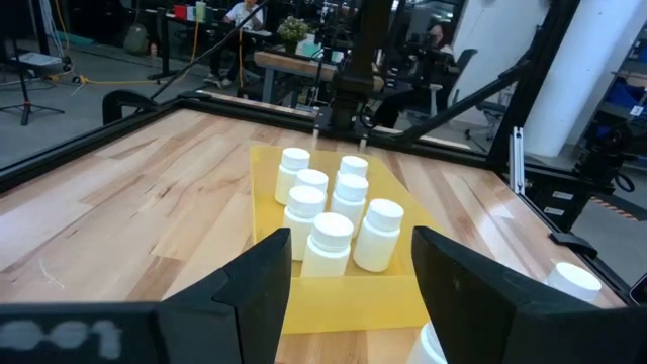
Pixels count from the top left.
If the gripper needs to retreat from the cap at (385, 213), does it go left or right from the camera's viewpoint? left
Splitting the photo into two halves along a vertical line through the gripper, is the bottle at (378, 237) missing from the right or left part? left
